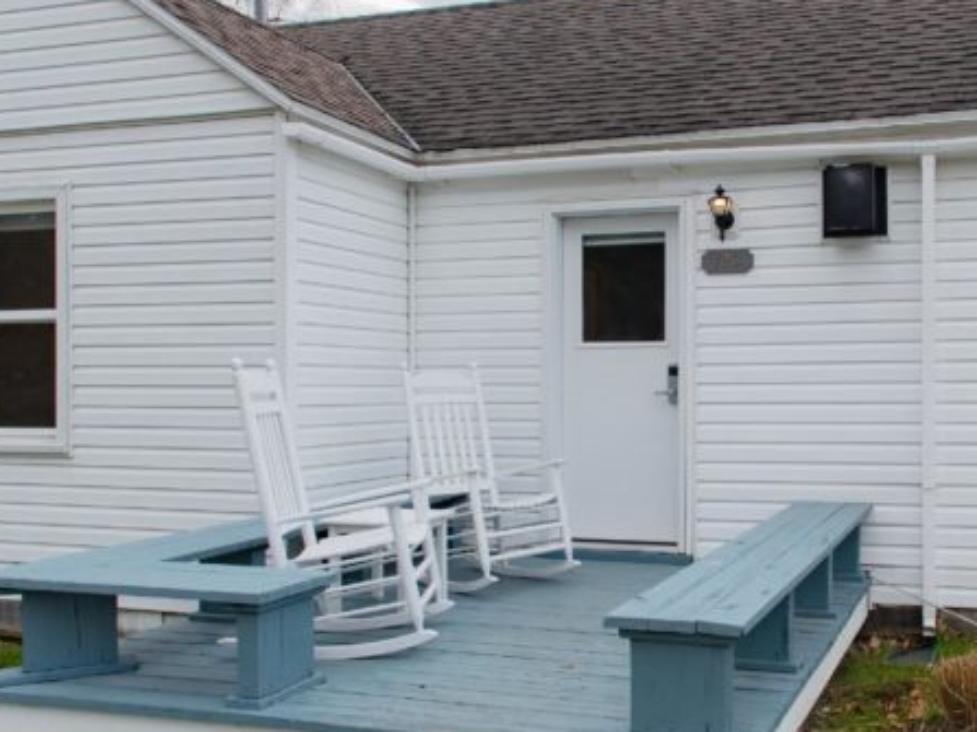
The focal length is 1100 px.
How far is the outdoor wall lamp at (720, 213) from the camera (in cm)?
602.7
